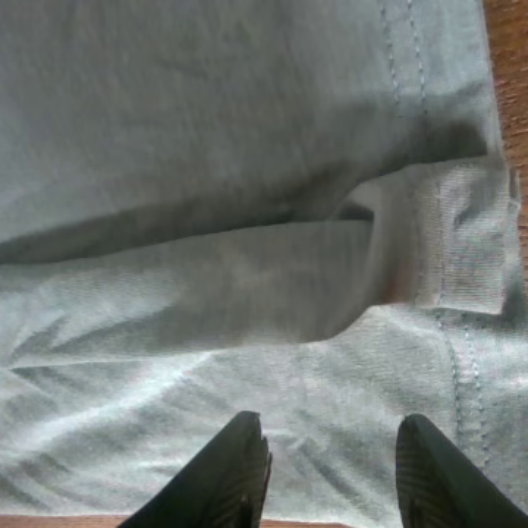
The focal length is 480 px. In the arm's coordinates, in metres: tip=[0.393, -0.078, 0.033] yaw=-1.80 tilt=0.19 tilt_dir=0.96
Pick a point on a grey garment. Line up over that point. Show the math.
Grey garment: at (191, 189)
Where the gripper would land: (353, 342)
Offset right in the picture ~ -0.044 m
Offset up in the picture ~ 0.039 m
Picture right, in the arm's axes = (cos(yaw), sin(yaw)) = (cos(-1.80), sin(-1.80)) = (-0.227, -0.974)
Picture up, in the arm's axes = (-sin(yaw), cos(yaw)) = (0.974, -0.227)
Move = offset right * picture right + offset up * picture up = -0.044 * (-0.227, -0.974) + 0.039 * (0.974, -0.227) = (0.048, 0.034) m
New position = tip + move = (0.393, -0.078) + (0.048, 0.034) = (0.441, -0.044) m
Distance to move = sqrt(0.048**2 + 0.034**2) = 0.059 m
Lined up already (within 0.02 m)? 0.059 >= 0.02, so no
